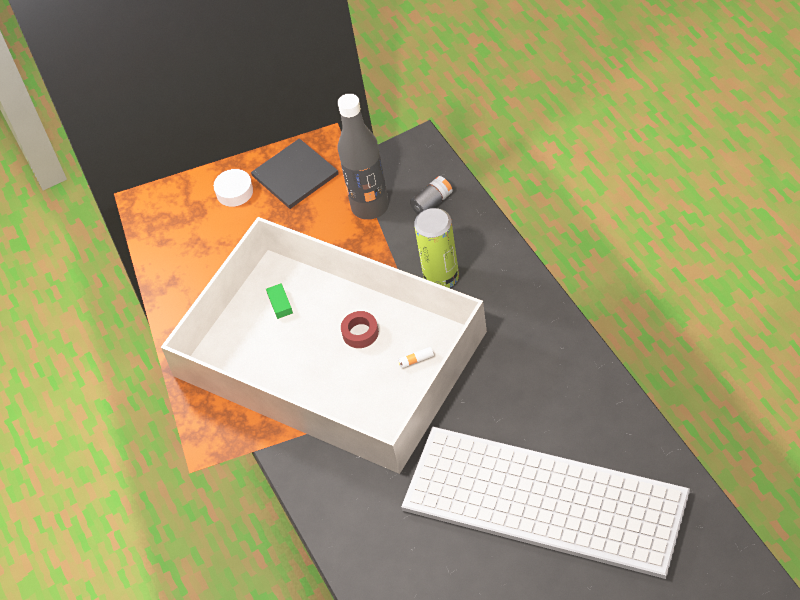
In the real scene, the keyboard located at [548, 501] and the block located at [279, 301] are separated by 0.52 m, point to point.
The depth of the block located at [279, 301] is 2.23 m.
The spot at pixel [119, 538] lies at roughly 2.81 m from the camera.
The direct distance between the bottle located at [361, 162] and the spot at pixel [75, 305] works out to 1.14 m.
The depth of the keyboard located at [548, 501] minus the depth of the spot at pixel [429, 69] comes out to -1.46 m.
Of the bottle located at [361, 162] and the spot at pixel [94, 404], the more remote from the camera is the spot at pixel [94, 404].
